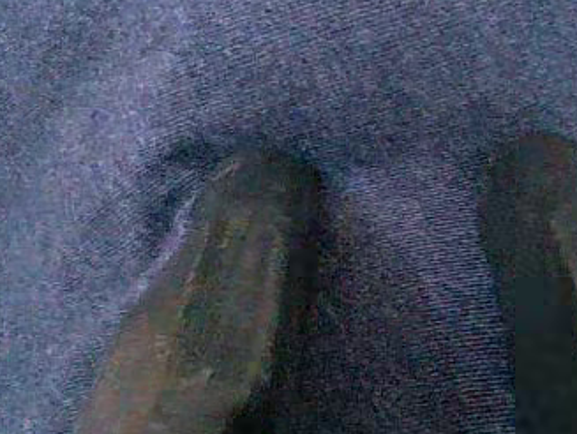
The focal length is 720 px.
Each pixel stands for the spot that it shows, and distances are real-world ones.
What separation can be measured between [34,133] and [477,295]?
0.07 m

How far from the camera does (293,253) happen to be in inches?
3.22

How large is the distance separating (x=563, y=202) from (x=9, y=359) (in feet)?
0.25

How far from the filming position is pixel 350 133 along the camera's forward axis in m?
0.10

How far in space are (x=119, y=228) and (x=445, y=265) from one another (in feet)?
0.14

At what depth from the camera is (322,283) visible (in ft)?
0.31

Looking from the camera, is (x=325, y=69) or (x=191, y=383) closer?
(x=191, y=383)

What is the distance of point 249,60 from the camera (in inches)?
3.63

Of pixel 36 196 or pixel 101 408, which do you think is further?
pixel 36 196

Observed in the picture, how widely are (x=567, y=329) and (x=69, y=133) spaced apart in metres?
0.07

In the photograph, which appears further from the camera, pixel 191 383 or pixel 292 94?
pixel 292 94

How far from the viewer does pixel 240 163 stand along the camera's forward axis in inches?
3.58

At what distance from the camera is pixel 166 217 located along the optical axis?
96 mm

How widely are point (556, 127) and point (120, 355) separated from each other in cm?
6.5

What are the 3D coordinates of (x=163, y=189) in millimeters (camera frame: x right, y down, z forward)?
(-16, -4, 96)

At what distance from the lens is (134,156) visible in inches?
3.76

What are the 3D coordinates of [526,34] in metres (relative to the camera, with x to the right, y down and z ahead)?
(0.033, -0.025, 0.095)

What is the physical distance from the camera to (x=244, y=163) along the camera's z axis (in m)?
0.09

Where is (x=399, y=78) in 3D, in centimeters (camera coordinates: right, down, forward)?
(1.5, -1.9, 9.4)

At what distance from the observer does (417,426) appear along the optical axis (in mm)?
88
